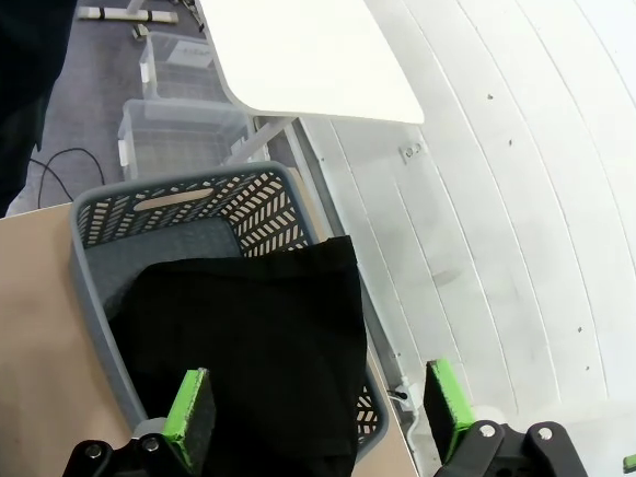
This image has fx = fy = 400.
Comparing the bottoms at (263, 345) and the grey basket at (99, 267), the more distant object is the grey basket.
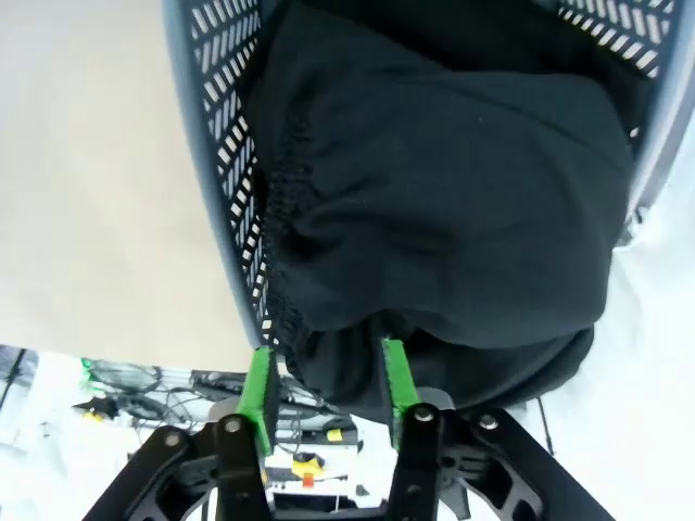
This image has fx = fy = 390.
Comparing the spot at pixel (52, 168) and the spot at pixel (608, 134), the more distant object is the spot at pixel (52, 168).
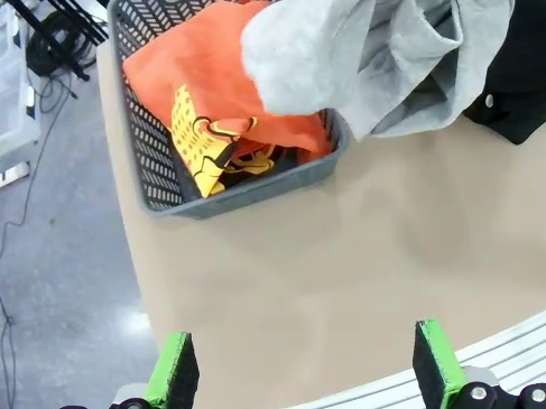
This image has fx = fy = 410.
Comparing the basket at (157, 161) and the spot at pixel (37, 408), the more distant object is the spot at pixel (37, 408).
